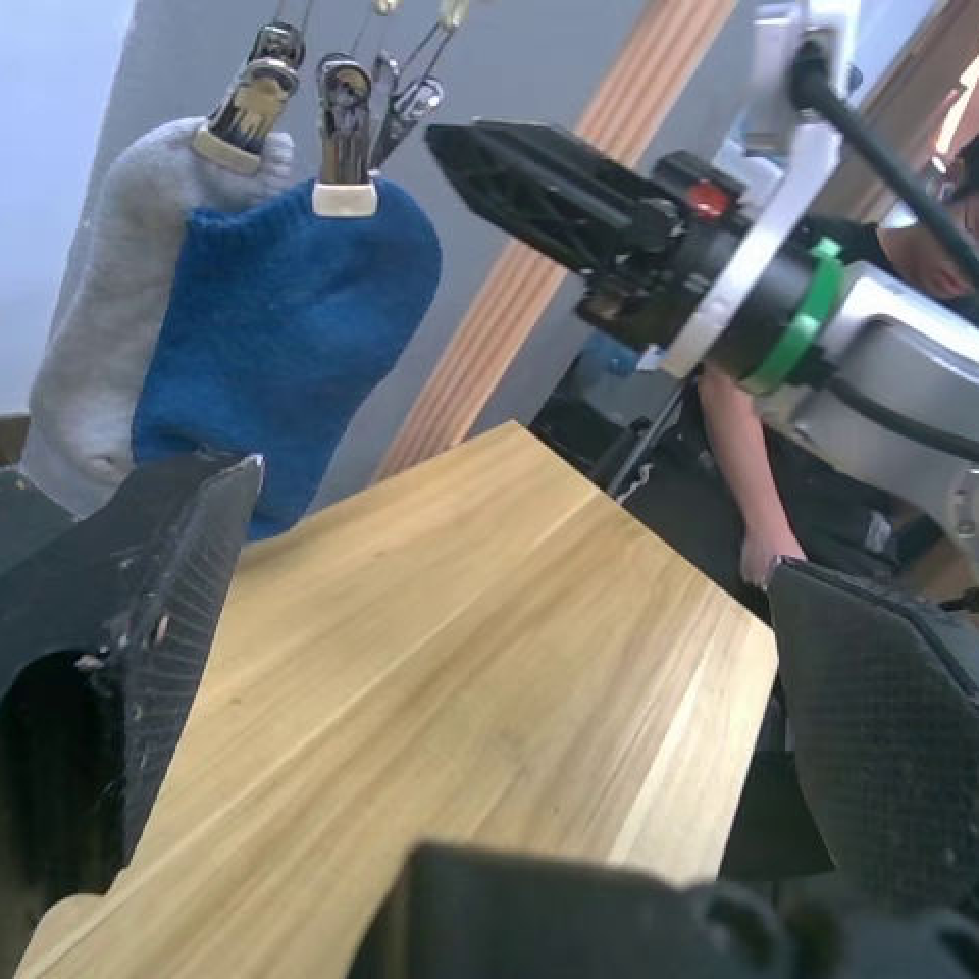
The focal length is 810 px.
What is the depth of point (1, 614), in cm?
6.1
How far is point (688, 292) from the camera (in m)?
0.24
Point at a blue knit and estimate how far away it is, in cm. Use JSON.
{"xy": [298, 306], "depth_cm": 27.1}
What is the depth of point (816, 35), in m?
0.21
